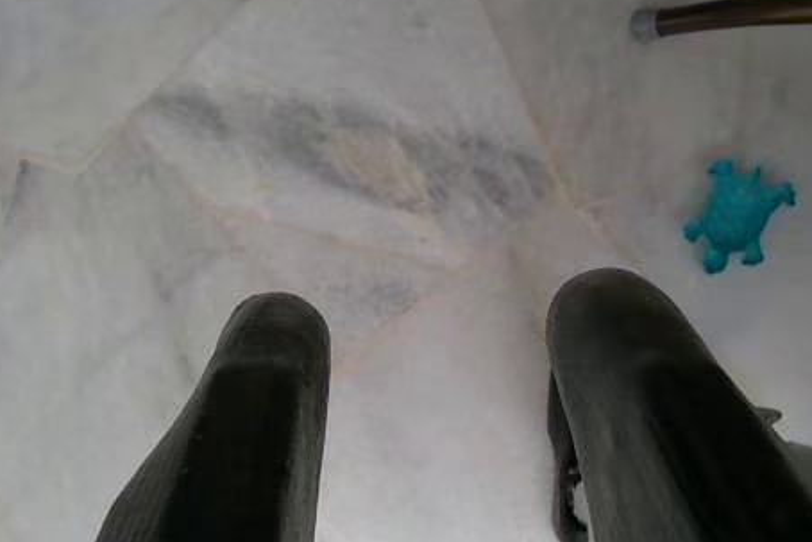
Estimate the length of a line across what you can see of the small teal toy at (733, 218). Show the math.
Real size ≈ 9.8 cm
Endpoints: (705, 271), (761, 169)
Size in pixels = √((761 − 705)² + (271 − 169)²) = 116 px
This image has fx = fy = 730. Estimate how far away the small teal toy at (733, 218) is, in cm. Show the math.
Depth = focal length × real size / size in pixels = 730 × 9.8 / 116 = 61.7 cm
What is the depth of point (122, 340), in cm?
73.2
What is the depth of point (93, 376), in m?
0.739
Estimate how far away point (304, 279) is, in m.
0.697
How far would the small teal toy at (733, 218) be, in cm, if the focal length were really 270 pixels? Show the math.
Depth = focal length × real size / size in pixels = 270 × 9.8 / 116 = 22.8 cm
